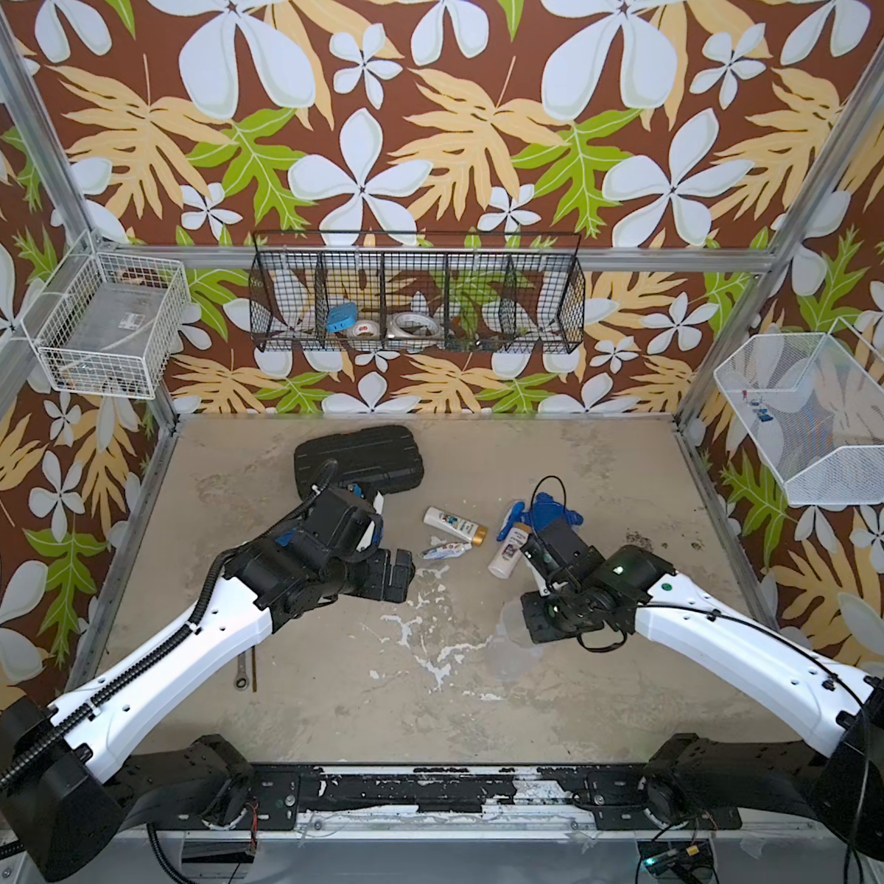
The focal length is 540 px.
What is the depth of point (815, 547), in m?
0.877
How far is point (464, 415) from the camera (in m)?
1.276
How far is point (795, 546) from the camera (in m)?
0.918
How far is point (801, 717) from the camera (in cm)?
44.2
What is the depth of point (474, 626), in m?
0.925
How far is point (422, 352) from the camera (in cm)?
114.3
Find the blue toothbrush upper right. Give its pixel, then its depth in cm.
(516, 515), 105.6 cm
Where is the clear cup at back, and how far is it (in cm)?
(489, 455), 114.9 cm
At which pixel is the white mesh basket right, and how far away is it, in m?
(838, 426), 0.824 m
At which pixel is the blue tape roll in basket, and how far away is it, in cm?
(342, 316), 97.8 cm
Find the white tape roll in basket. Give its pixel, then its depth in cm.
(410, 321), 100.3 cm
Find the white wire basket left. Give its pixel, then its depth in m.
(110, 324), 0.871 m
